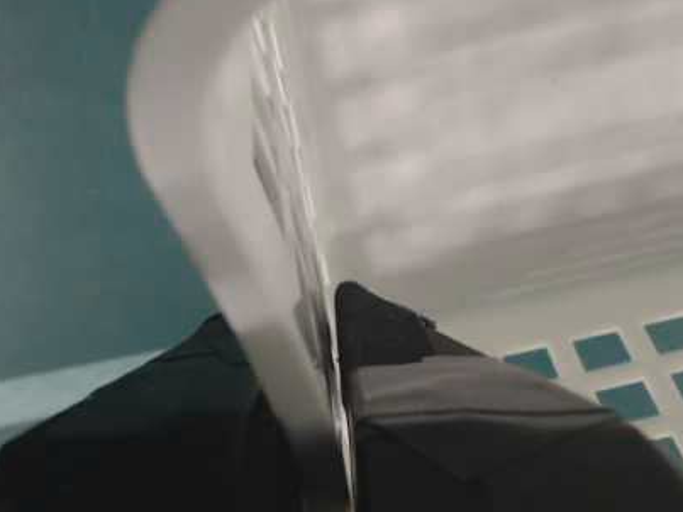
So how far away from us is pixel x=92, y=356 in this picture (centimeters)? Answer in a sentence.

Pixel x=92, y=356 sits 24.5 cm from the camera.

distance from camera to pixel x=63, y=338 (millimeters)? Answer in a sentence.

From where the picture was taken, pixel x=63, y=338 is about 242 mm away.

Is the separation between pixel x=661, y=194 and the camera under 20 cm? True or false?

False.

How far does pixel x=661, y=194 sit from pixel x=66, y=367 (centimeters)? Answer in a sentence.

From pixel x=66, y=367 to pixel x=661, y=194 it is 14.2 cm.

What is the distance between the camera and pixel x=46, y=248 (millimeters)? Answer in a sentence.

Pixel x=46, y=248 sits 231 mm from the camera.

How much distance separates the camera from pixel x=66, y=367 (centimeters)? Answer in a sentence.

Looking through the camera, pixel x=66, y=367 is about 24.6 cm away.

